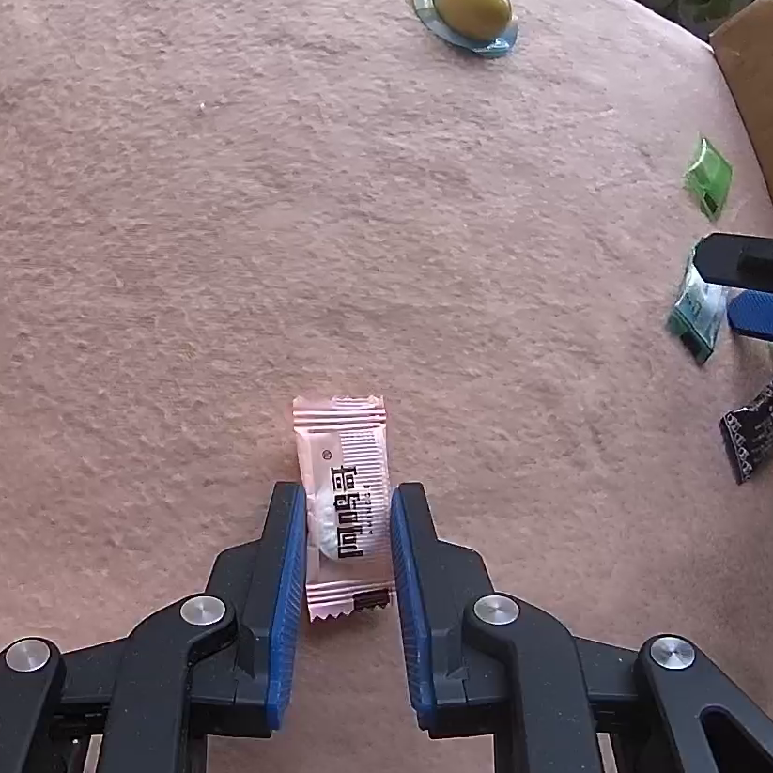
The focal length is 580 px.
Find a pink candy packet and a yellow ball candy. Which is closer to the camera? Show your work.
Pink candy packet: pixel (341, 432), depth: about 12.7 cm
Yellow ball candy: pixel (471, 0), depth: about 17.1 cm
Compare the depths: 12.7 < 17.1
Closer to the camera: pink candy packet
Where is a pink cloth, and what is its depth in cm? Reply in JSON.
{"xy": [2, 199], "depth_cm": 12.1}
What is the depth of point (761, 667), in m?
0.170
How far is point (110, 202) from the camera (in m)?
0.131
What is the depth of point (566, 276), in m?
0.173
